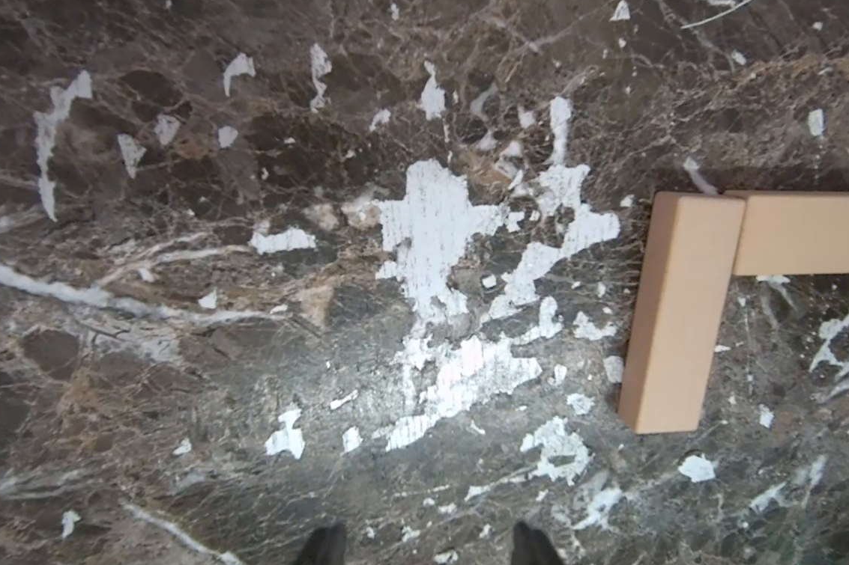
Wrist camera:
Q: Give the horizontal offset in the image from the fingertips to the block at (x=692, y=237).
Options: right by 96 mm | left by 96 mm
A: right by 96 mm
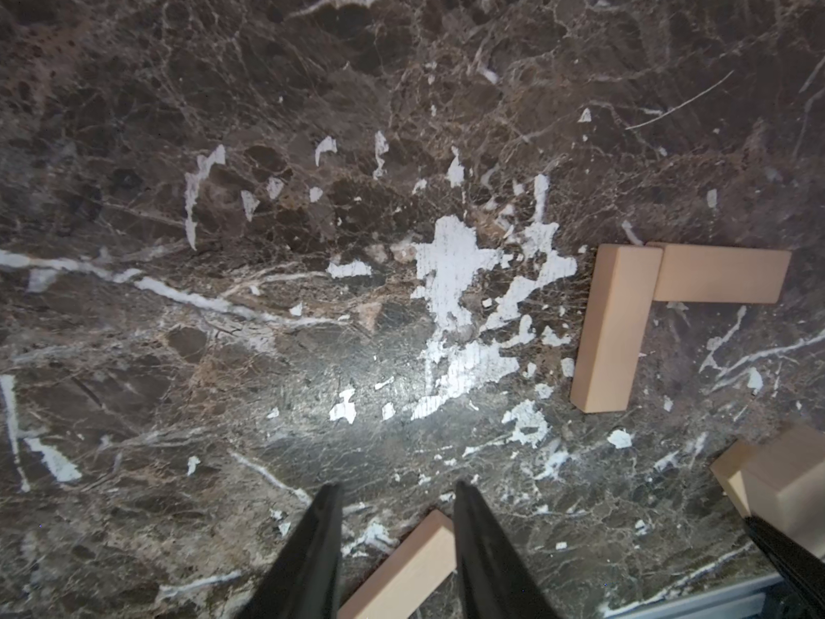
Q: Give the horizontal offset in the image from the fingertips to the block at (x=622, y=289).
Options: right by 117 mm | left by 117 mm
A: right by 117 mm
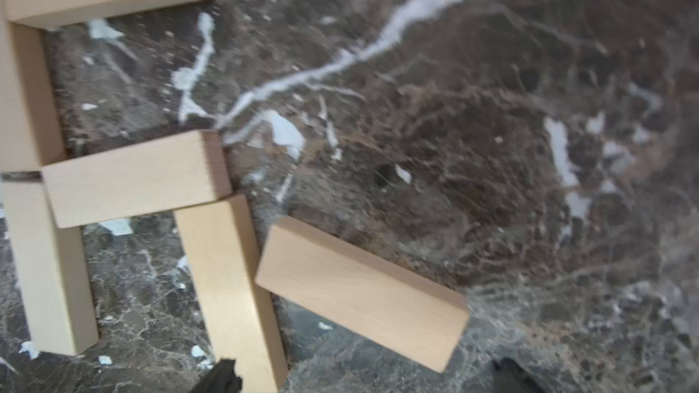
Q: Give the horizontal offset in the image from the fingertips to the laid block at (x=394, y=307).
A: Right by 12 mm.
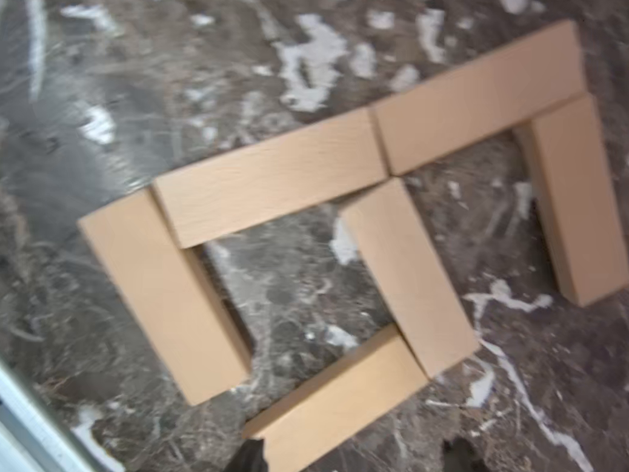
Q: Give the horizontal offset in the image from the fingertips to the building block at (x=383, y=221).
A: Right by 12 mm.
